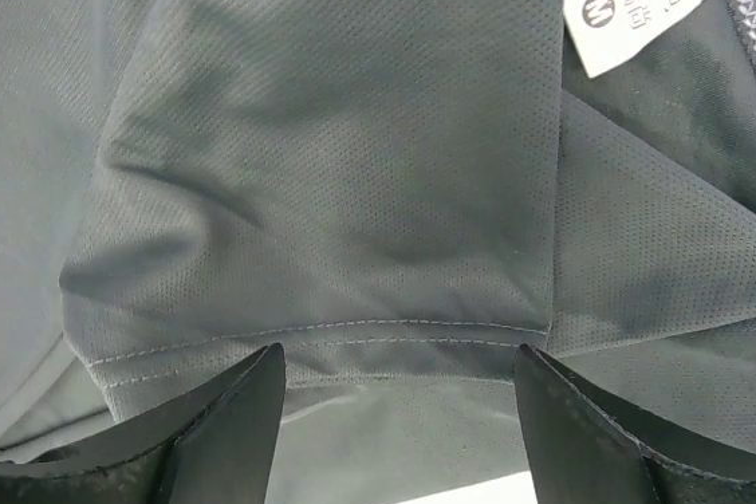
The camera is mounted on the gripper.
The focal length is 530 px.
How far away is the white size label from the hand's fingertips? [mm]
101 mm
